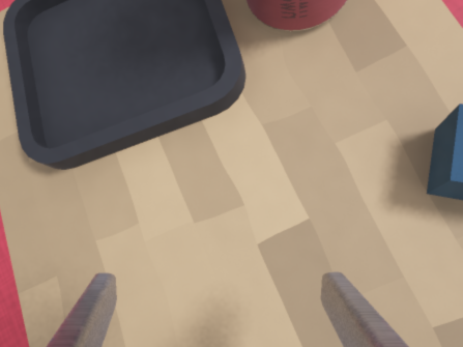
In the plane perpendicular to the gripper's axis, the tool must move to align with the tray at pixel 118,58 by 50 mm left and 66 mm up.
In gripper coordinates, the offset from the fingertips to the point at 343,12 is 66 mm right, 87 mm up and 109 mm forward.
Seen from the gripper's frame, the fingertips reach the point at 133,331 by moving 36 mm left, 60 mm down and 65 mm forward.
